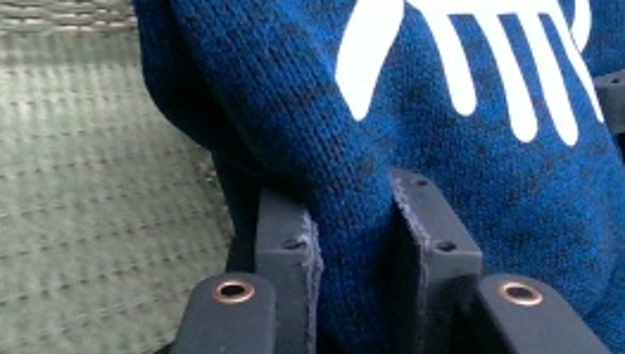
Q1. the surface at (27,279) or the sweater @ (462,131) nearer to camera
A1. Comparing the surface at (27,279) and the sweater @ (462,131), the smaller distance from the camera belongs to the sweater @ (462,131).

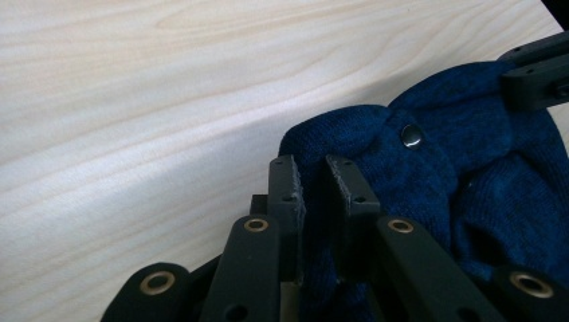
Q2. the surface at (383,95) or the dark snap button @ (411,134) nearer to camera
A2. Comparing the surface at (383,95) and the dark snap button @ (411,134), the smaller distance from the camera belongs to the dark snap button @ (411,134).

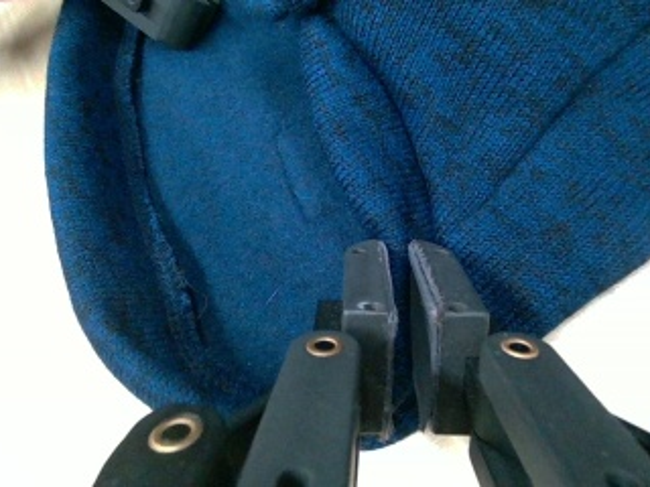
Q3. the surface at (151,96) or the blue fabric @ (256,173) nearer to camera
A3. Comparing the surface at (151,96) and the blue fabric @ (256,173), the smaller distance from the camera belongs to the blue fabric @ (256,173).

